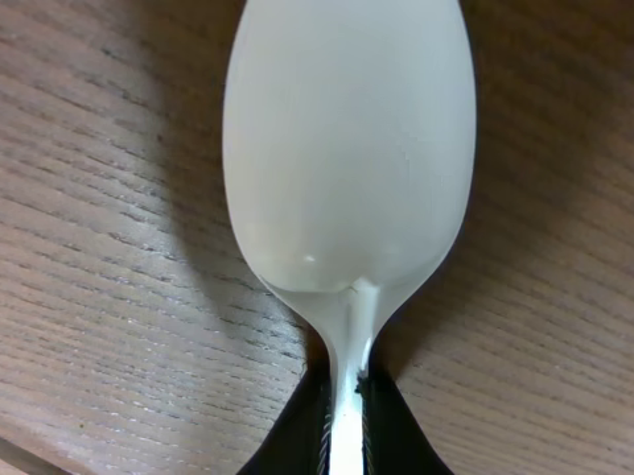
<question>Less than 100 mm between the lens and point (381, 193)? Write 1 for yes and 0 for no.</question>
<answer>1</answer>
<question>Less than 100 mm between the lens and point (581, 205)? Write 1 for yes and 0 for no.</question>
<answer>1</answer>
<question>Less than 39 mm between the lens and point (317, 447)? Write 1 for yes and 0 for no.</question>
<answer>0</answer>
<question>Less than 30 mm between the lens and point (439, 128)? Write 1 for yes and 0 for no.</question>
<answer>0</answer>
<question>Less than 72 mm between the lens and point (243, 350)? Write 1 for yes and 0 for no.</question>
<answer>0</answer>
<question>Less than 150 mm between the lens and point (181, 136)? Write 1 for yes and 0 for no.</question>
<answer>1</answer>
